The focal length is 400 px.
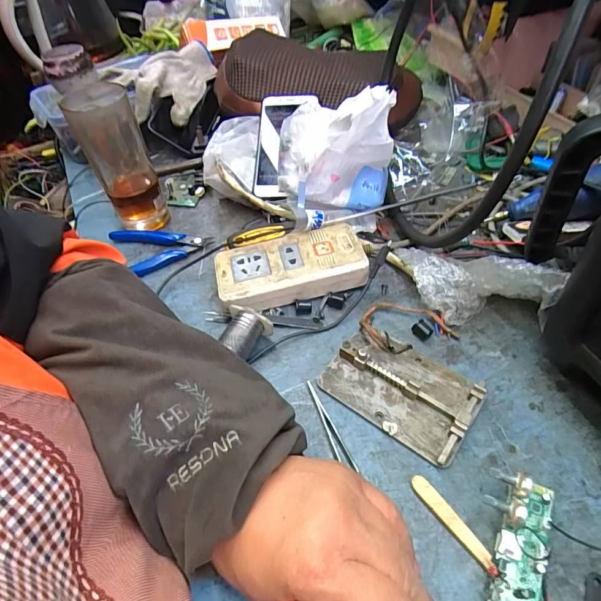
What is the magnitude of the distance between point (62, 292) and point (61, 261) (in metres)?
0.031

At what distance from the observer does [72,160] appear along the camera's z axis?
61.2cm

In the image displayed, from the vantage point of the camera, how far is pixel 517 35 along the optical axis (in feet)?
1.721

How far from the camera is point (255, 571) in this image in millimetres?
203

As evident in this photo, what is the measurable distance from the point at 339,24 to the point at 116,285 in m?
0.683

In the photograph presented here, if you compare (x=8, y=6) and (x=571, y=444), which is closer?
(x=571, y=444)

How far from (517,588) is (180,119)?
2.059 ft

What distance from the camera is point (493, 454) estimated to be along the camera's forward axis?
11.79 inches

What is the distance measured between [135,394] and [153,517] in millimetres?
71

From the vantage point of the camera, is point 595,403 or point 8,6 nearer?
point 595,403

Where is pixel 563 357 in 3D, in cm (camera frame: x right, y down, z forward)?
(20.0, 4.3, 30.5)

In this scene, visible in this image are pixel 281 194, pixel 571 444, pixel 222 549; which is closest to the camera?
pixel 222 549

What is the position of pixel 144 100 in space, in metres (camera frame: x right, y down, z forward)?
(-0.222, -0.284, 0.568)

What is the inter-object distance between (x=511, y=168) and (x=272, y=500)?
0.902 ft

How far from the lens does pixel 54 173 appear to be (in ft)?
2.641

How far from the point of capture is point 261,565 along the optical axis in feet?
0.660

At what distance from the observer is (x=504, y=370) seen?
0.344 metres

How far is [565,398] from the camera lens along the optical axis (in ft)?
1.062

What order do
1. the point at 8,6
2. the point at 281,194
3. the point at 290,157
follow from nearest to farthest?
the point at 290,157 → the point at 281,194 → the point at 8,6

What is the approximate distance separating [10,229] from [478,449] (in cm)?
36.4

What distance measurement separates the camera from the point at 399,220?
46.8 cm

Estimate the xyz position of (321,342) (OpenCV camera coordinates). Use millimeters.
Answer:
(19, 39, 376)

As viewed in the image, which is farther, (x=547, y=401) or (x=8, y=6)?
(x=8, y=6)
